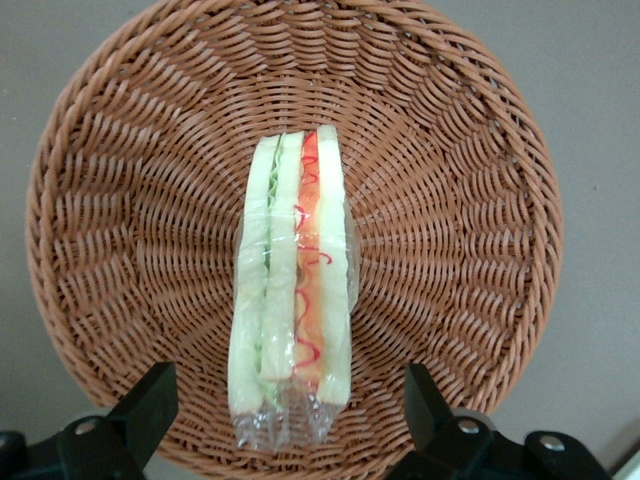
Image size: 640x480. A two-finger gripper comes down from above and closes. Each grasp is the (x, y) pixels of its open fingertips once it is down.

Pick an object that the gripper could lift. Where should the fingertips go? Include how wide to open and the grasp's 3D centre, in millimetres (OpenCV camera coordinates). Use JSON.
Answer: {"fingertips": [[204, 315], [382, 280]], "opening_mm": 81, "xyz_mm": [-14, 23, 172]}

